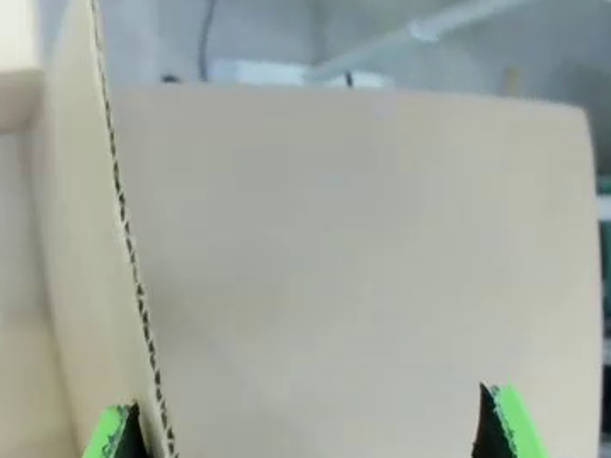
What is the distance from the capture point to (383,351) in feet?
1.388

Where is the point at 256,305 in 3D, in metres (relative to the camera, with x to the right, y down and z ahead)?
(-0.030, 0.047, 0.380)

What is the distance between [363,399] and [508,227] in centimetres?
18.5

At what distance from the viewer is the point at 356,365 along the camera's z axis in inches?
16.24

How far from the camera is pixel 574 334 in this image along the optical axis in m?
0.523

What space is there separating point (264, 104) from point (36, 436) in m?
0.241

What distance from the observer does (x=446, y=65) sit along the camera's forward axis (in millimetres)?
1733

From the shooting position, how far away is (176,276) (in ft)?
1.168

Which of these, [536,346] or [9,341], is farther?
[536,346]

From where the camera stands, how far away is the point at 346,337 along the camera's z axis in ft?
1.344

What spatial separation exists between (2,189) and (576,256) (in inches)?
18.33

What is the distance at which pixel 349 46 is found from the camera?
155.9 centimetres

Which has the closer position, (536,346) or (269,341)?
(269,341)

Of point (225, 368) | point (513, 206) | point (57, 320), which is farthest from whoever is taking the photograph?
point (513, 206)

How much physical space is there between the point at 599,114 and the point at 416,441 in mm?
1997

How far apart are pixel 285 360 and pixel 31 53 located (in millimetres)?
245

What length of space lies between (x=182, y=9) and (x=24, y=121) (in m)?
1.161

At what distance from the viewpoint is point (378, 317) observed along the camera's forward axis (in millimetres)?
422

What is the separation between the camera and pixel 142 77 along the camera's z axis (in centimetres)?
130.0

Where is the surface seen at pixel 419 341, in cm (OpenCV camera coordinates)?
(8.2, 8.0, 43.8)

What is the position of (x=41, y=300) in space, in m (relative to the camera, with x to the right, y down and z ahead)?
(-0.140, 0.037, 0.309)

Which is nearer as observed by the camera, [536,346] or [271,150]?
[271,150]

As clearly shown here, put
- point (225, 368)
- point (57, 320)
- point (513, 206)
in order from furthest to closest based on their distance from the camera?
1. point (513, 206)
2. point (225, 368)
3. point (57, 320)
